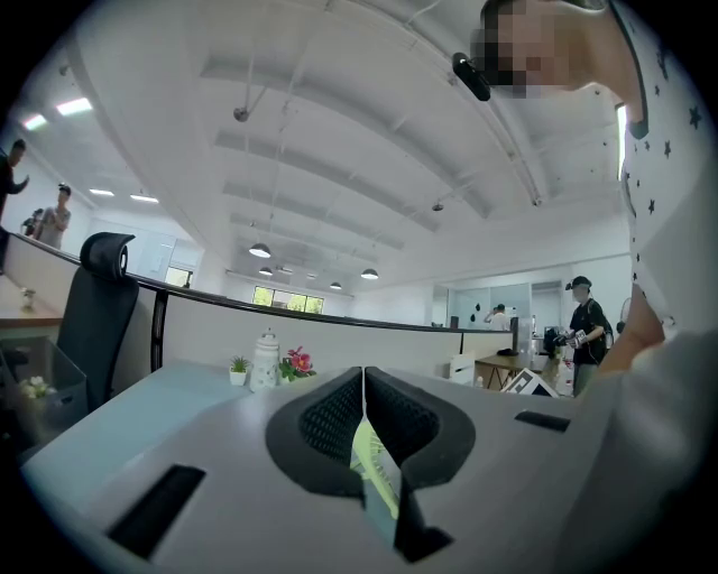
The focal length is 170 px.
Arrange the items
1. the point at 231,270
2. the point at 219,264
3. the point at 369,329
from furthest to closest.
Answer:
the point at 231,270, the point at 219,264, the point at 369,329

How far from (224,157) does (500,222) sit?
6003 mm

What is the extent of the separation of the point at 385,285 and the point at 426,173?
388.6 cm

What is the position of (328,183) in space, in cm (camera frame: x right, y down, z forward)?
(-64.9, -218.0, 322.0)

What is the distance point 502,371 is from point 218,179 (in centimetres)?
590.9

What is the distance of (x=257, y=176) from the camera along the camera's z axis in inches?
119.15

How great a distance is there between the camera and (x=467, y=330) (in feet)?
4.206

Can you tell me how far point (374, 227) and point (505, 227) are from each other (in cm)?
332.2

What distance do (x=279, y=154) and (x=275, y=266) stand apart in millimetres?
4060

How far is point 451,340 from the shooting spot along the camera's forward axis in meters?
1.122

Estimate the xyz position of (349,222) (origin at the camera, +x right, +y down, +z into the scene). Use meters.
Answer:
(-0.270, -1.821, 4.636)

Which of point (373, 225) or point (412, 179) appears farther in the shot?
point (373, 225)

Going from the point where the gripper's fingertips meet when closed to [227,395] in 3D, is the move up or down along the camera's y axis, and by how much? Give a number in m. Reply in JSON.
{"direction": "down", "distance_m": 0.244}

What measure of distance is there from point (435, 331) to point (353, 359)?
61.1 cm

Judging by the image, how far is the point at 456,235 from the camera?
13.046 ft

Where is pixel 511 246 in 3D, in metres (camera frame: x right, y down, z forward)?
(3.134, -0.833, 2.750)

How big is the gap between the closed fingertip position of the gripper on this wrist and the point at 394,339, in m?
0.814

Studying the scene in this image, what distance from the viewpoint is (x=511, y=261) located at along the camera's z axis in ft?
8.907

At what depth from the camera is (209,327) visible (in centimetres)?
49.1

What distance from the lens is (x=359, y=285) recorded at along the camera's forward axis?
6.177 m

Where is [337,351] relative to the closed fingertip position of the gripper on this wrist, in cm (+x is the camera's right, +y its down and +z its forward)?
(-10.5, 23.6, 60.8)

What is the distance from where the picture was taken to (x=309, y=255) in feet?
19.842

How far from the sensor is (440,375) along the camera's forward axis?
1.035 metres

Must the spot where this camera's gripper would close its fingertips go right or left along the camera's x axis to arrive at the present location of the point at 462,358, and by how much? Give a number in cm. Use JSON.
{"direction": "right", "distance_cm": 71.3}

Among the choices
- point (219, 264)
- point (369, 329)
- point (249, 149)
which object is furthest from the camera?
point (219, 264)
